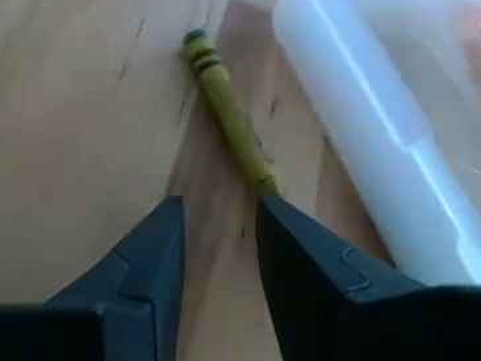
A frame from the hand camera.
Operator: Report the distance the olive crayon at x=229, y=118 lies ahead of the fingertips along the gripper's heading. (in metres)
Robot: 0.023
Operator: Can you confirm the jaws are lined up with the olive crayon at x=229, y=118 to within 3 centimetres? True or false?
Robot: true
